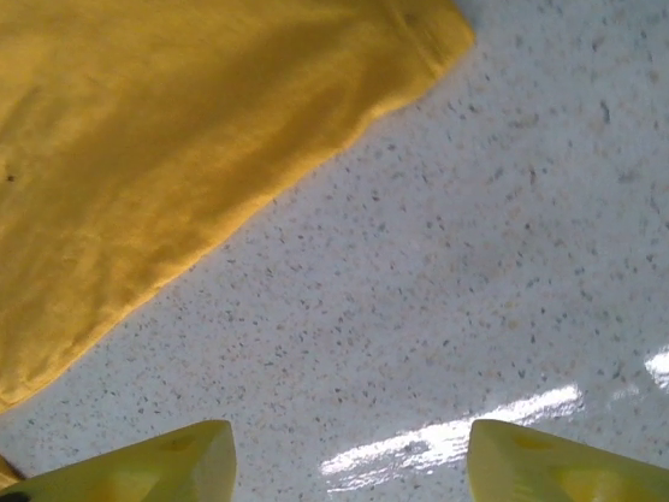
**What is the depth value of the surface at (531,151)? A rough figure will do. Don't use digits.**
Eighteen centimetres.

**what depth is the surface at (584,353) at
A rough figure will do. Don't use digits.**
Nineteen centimetres.

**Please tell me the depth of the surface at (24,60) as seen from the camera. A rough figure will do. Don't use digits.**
Twenty-four centimetres.

